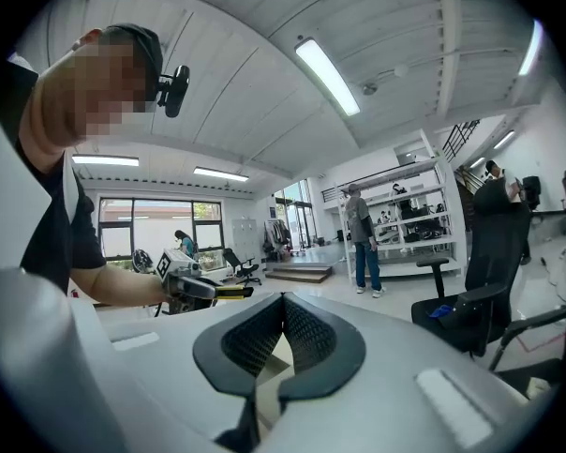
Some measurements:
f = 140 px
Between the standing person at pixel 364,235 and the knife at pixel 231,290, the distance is 2.03 meters.
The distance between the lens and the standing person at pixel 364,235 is 1.86 meters.
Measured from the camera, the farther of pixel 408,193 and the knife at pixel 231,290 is pixel 408,193.
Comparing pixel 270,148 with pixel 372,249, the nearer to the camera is pixel 372,249.
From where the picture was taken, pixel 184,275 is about 0.28 meters away.
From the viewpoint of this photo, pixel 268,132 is 2.18 meters away.
